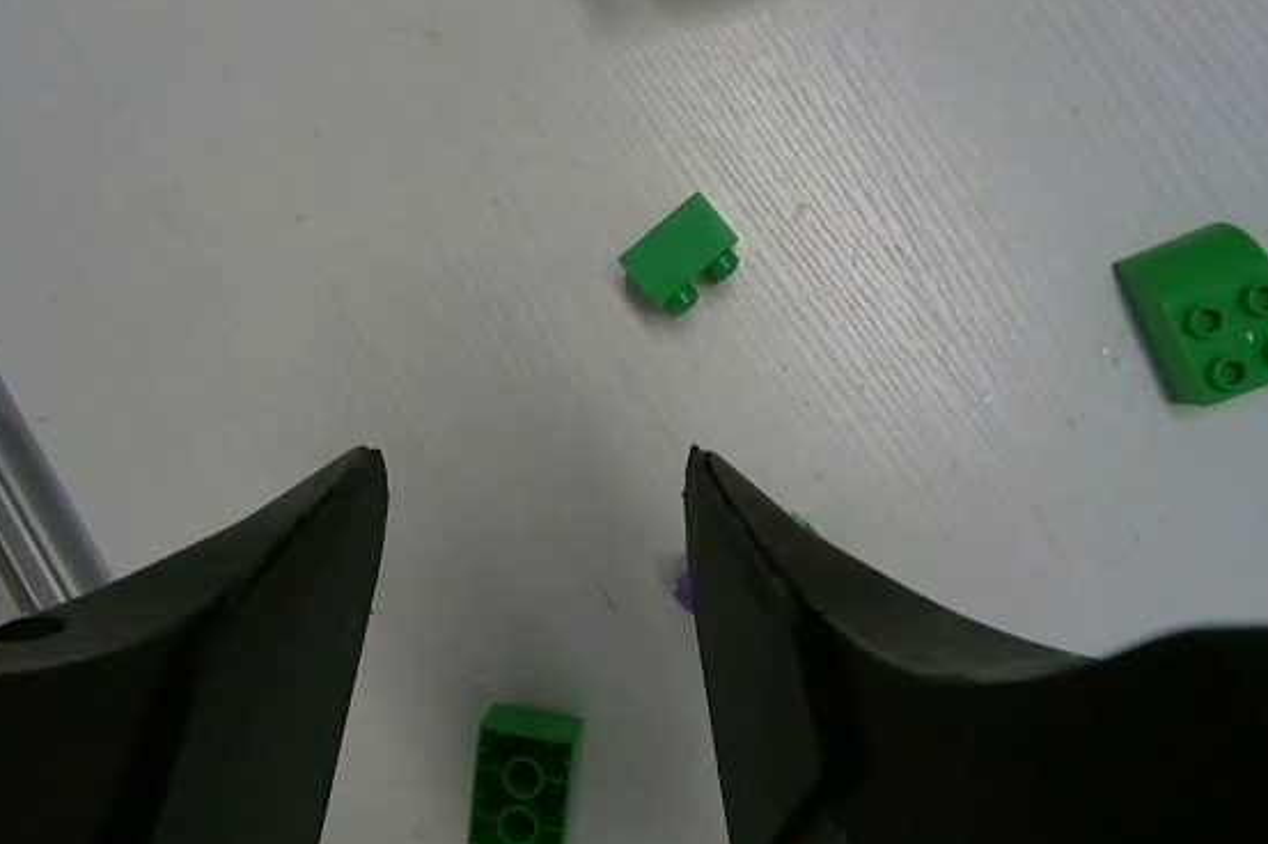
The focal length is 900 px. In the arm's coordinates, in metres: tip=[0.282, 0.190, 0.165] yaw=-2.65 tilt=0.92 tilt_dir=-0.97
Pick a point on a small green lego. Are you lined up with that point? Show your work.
Small green lego: pixel (1216, 317)
Spot straight below the gripper: (620, 433)
Offset right in the picture ≈ 0.173 m
Offset up in the picture ≈ 0.035 m
Picture right, in the arm's axes = (cos(yaw), sin(yaw)) = (cos(-2.65), sin(-2.65)) = (-0.882, -0.472)
Picture up, in the arm's axes = (-sin(yaw), cos(yaw)) = (0.472, -0.882)
Move = offset right · picture right + offset up · picture up = 0.173 · (-0.882, -0.472) + 0.035 · (0.472, -0.882) = (-0.136, -0.113) m
New position = tip + move = (0.282, 0.190) + (-0.136, -0.113) = (0.146, 0.077) m
Length of the move = √((-0.136)² + (-0.113)²) = 0.177 m
Lined up (within 0.02 m)? 0.177 ≥ 0.02, so no
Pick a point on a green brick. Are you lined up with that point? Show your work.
Green brick: pixel (528, 746)
Spot straight below the gripper: (620, 433)
Offset right in the picture ≈ -0.027 m
Offset up in the picture ≈ -0.100 m
Picture right, in the arm's axes = (cos(yaw), sin(yaw)) = (cos(-2.65), sin(-2.65)) = (-0.882, -0.472)
Picture up, in the arm's axes = (-sin(yaw), cos(yaw)) = (0.472, -0.882)
Move = offset right · picture right + offset up · picture up = -0.027 · (-0.882, -0.472) + (-0.100) · (0.472, -0.882) = (-0.023, 0.101) m
New position = tip + move = (0.282, 0.190) + (-0.023, 0.101) = (0.259, 0.291) m
Length of the move = √((-0.023)² + 0.101²) = 0.104 m
Lined up (within 0.02 m)? 0.104 ≥ 0.02, so no
